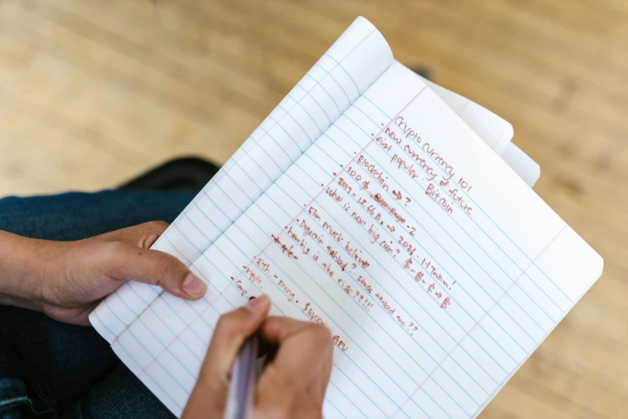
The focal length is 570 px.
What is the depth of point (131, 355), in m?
0.354
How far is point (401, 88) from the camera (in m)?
0.360
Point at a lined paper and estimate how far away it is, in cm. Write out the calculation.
Position in the image: (381, 264)
Opposite edges: (96, 312), (577, 236)
Apparent span = sqrt((577 - 96)^2 + (312 - 236)^2) = 487 px
Real span: about 30.0 cm
Distance = focal length * real span / apparent span = 570 * 30.0 / 487 = 35.1 cm
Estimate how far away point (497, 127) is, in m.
0.368
